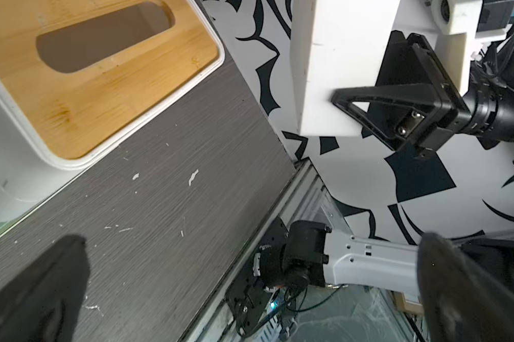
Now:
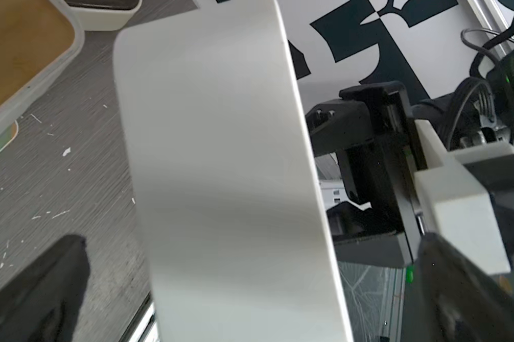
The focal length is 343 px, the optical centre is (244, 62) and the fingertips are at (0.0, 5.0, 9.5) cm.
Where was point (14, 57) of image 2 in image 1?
[192, 57]
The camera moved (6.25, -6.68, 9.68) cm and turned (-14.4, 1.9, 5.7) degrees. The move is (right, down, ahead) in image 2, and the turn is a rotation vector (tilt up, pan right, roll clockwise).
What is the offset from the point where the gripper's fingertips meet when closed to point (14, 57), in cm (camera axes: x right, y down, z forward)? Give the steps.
Same point in image 1: (192, 57)
Lens distortion: small
Without the rotation = (192, 57) rotated by (14.4, -1.9, -5.7) degrees = (174, -25)
Shift in x = 174 - 14 = 160 px
Pixels from centre = 174 - 244 = -70 px
Depth = (focal length · move right - pixels from centre · move ahead) / shift = (343 · 6.25 - (-70) · 9.68) / 160 = (2143.75 - (-677.6)) / 160 = 2821.35 / 160 = 17.6 cm
Right of the camera = (x - centre x) · depth / focal length = (14 - 244) · 17.6 / 343 = -11.8 cm
Down from the camera = (y - centre y) · depth / focal length = (57 - 62) · 17.6 / 343 = -0.3 cm
Offset = (right, down, depth) - fingertips = (-11.8, -0.3, 17.6) - (0.0, 5.0, 9.5) = (-11.8, -5.3, 8.1) cm
Between the fingers? no
